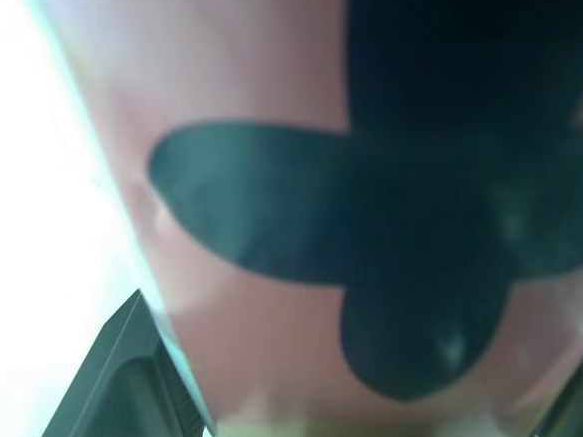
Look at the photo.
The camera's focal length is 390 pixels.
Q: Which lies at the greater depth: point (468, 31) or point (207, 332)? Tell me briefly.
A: For point (468, 31) versus point (207, 332), the deeper object is point (207, 332).
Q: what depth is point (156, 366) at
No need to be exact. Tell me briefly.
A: The z-distance from the camera to point (156, 366) is 73 mm.
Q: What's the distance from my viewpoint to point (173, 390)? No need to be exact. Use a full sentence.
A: Relative to the camera, point (173, 390) sits at a depth of 73 mm.
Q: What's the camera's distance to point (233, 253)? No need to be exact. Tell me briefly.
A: By my estimate, point (233, 253) is 63 mm from the camera.
